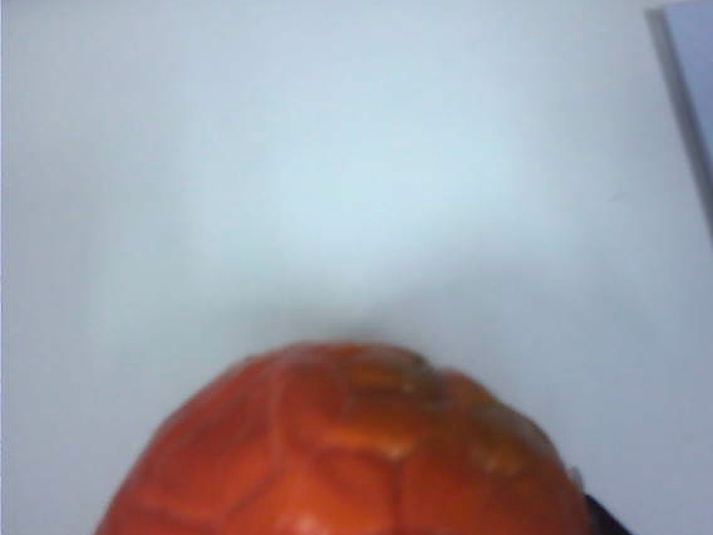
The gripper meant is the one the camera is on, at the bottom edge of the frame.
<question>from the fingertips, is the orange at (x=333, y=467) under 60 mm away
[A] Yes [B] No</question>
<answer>[A]</answer>
